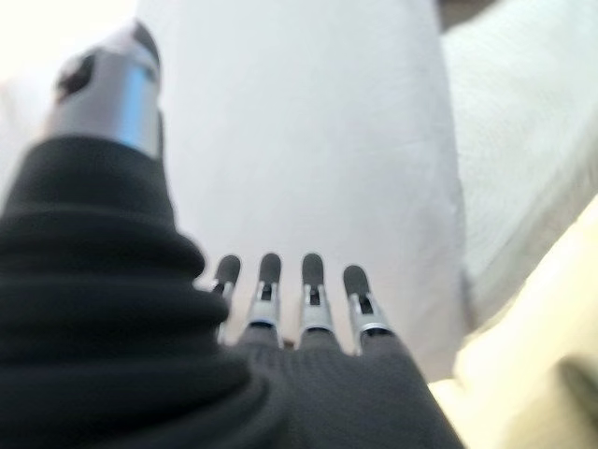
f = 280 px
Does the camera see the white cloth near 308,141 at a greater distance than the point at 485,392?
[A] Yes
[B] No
B
